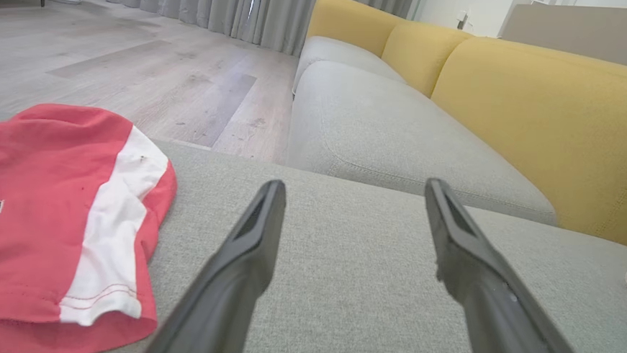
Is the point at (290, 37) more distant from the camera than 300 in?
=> No
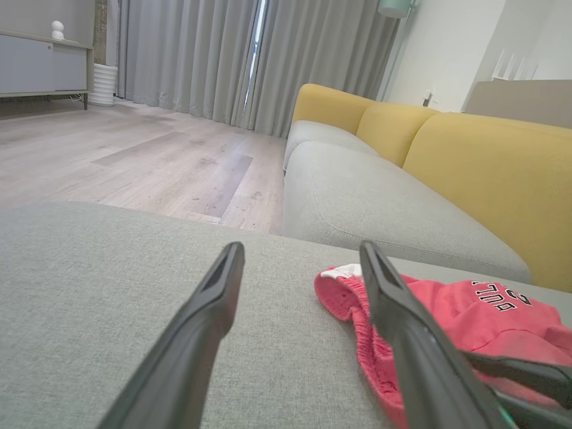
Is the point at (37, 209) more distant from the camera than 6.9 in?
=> Yes
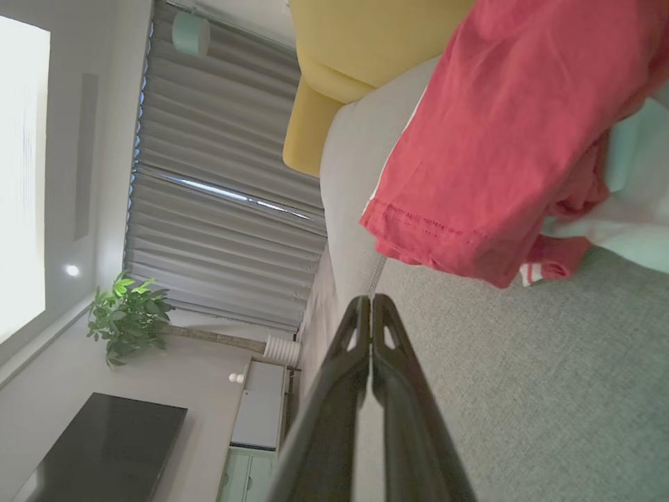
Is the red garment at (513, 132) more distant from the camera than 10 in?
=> No
